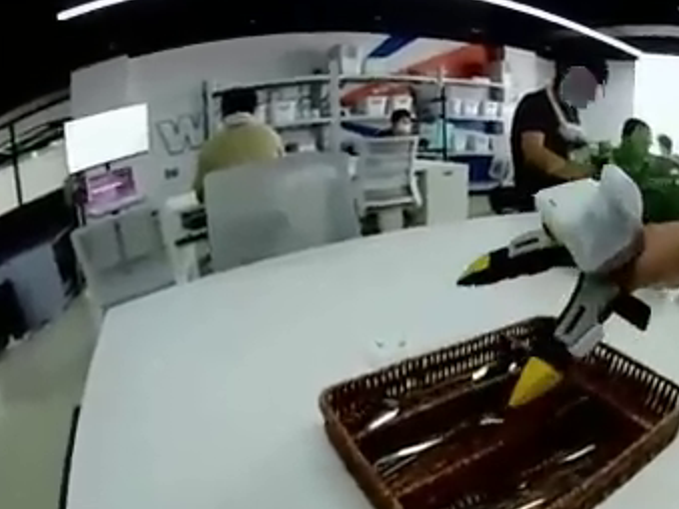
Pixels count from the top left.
Q1. So how far away from us is pixel (663, 443) in this picture?
A1. 31.3 centimetres

Q2. So how far away from us is pixel (131, 129) in this picture?
A2. 260.2 centimetres

Q3. So how far away from us is pixel (357, 253) in this picture?
A3. 108.6 centimetres

Q4. So how far away from us is pixel (407, 455) in this picture?
A4. 38.0 centimetres

Q5. So how far away from us is pixel (221, 367) in this picture?
A5. 61.8 centimetres

Q6. So how far away from us is pixel (301, 165) in this picture?
A6. 132.6 centimetres

Q7. Does pixel (295, 299) sit beyond the 160 centimetres mark from the camera? Reply YES or NO.
A7. NO

Q8. Distance, pixel (221, 367) to pixel (357, 253)?
A8. 54.8 centimetres

